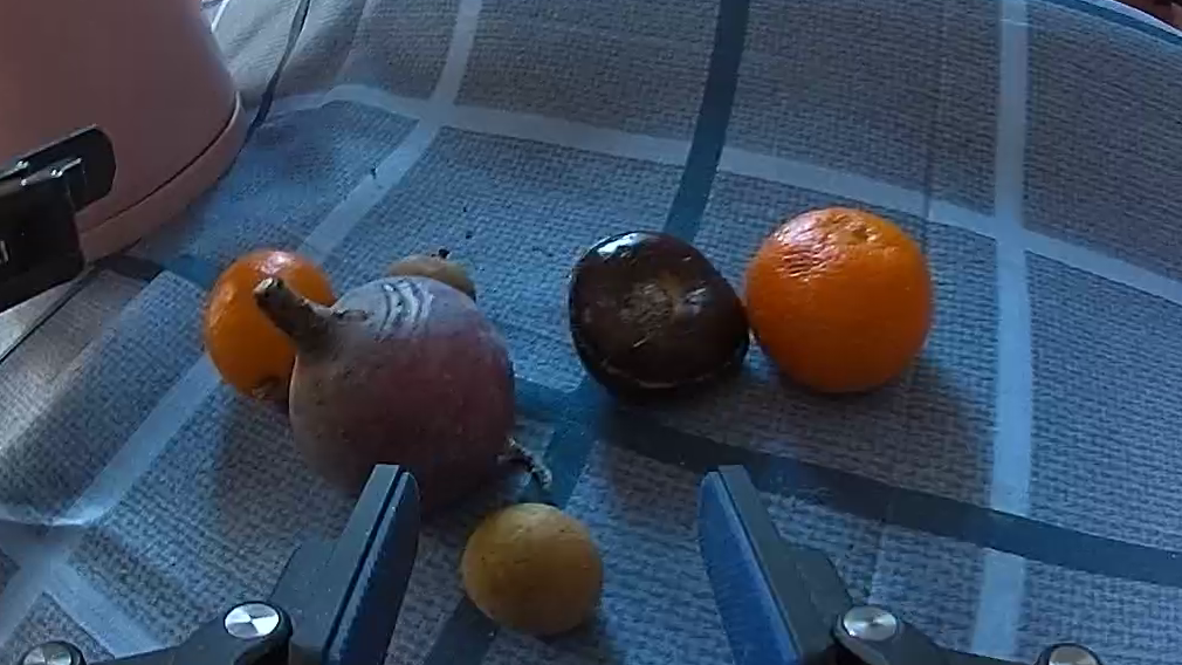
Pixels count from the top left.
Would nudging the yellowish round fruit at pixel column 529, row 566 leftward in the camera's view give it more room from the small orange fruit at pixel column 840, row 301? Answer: yes
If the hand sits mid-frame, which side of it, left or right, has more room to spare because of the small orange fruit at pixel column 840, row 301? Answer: left
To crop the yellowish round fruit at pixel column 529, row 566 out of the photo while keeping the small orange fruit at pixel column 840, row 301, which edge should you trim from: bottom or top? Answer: bottom
